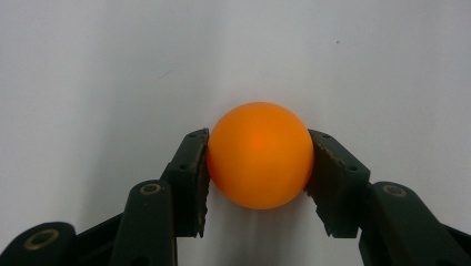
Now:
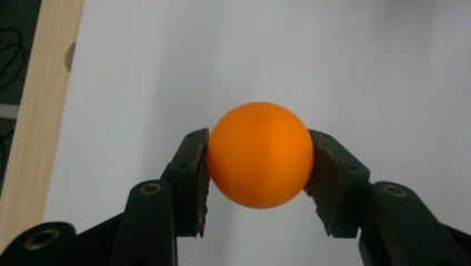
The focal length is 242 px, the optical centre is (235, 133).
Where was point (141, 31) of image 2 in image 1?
[51, 55]
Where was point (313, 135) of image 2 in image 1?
on the gripper
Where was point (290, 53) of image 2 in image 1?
[384, 128]
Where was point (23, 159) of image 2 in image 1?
out of view
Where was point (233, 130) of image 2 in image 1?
moved
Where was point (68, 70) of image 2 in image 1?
out of view
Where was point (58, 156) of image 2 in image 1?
out of view
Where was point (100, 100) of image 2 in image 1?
out of view
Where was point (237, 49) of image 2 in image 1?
hidden
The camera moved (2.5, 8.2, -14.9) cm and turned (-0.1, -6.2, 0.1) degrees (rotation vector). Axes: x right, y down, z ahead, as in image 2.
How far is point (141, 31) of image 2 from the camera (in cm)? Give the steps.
In image 1: (51, 55)
Lens distortion: small
With the camera's turn undone = (51, 55) rotated by (0.1, 6.2, -0.1) degrees = (89, 60)
Parallax in x = 89 - 141 = -52 px
Pixels from centre = 89 - 235 = -146 px
Depth = (focal length × move right - pixels from centre × move ahead) / parallax = (242 × 2.5 - (-146) × (-14.9)) / (-52) = (605 - 2175.4) / (-52) = -1570.4 / (-52) = 30.2 cm
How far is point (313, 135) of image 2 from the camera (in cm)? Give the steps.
In image 1: it moves with the camera, so can't triangulate
Depth by eye ≈ 8.5 cm
